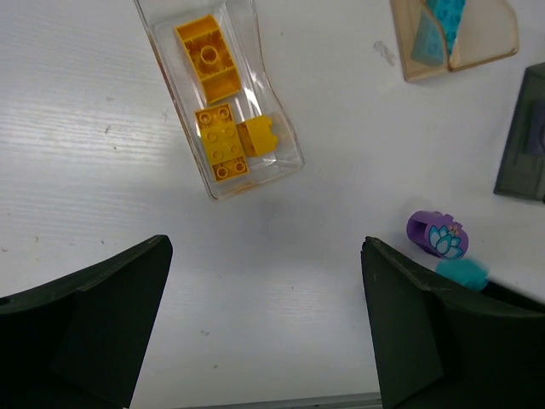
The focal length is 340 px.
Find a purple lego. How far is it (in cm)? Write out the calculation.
Position in the image: (432, 230)
Endpoints: (408, 221), (469, 246)
Apparent size = sqrt((469 - 408)**2 + (246 - 221)**2) = 66 px
True size ~ 7.0 cm
Depth = focal length * true size / apparent size = 340 * 7.0 / 66 = 36.1 cm
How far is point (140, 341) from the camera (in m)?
0.120
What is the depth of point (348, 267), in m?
0.366
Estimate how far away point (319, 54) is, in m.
0.321
